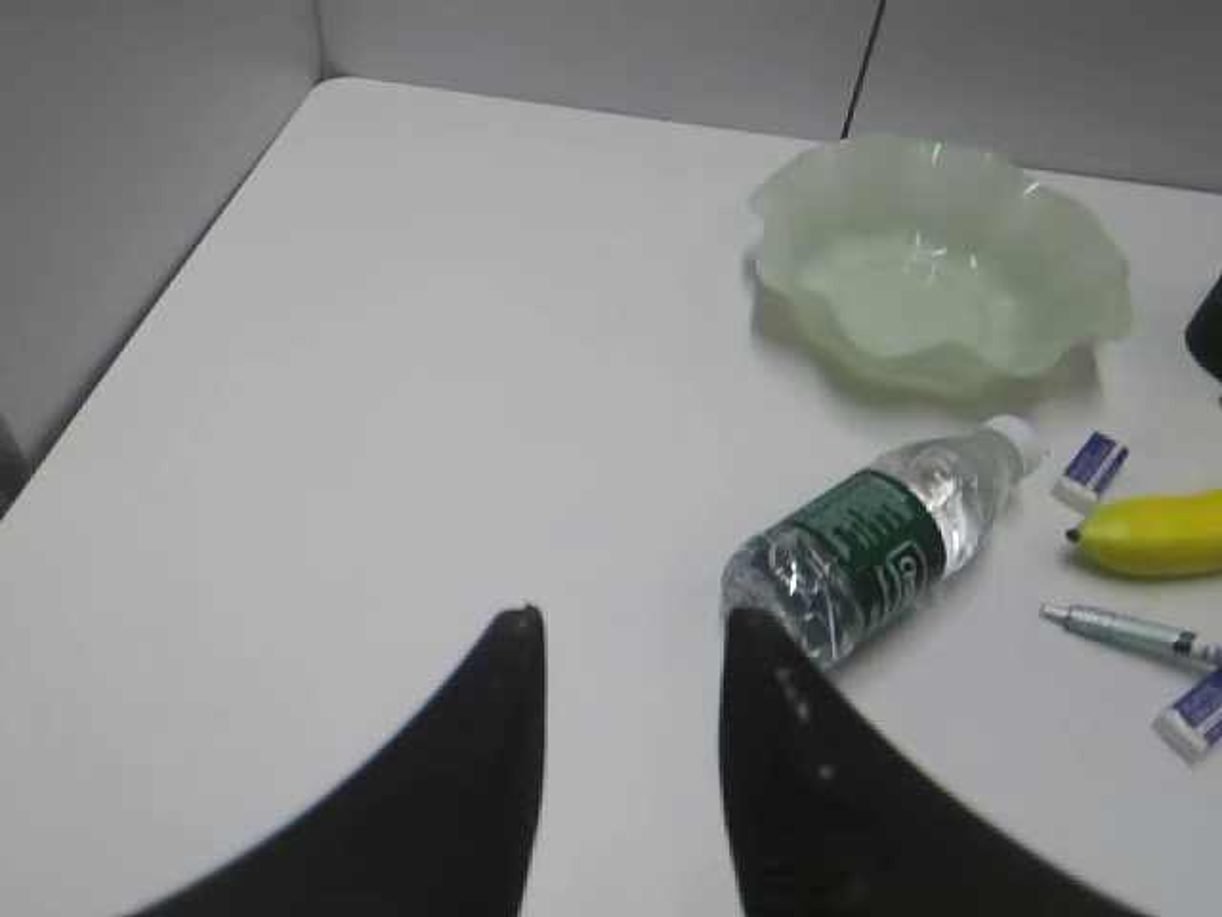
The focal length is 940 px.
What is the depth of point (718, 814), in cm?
36.6
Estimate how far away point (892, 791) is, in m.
0.08
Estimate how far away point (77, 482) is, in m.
0.45
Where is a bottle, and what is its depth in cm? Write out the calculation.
Position in the image: (877, 543)
Opposite edges: (850, 476), (926, 595)
Size in pixels = √((926 − 850)² + (595 − 476)²) = 141 px
Actual size ≈ 5.8 cm
Depth = focal length × actual size / size in pixels = 940 × 5.8 / 141 = 38.7 cm
